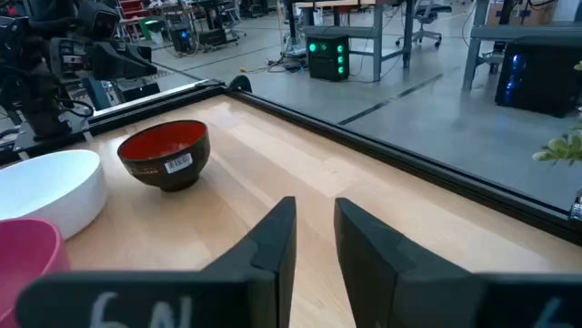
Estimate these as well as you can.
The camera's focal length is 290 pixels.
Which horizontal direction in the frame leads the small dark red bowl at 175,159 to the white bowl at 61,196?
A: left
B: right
A: left
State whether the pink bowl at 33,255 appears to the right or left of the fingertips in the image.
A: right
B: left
B: left
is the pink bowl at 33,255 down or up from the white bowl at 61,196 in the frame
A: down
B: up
A: down
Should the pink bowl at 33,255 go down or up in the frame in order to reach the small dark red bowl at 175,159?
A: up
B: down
A: up
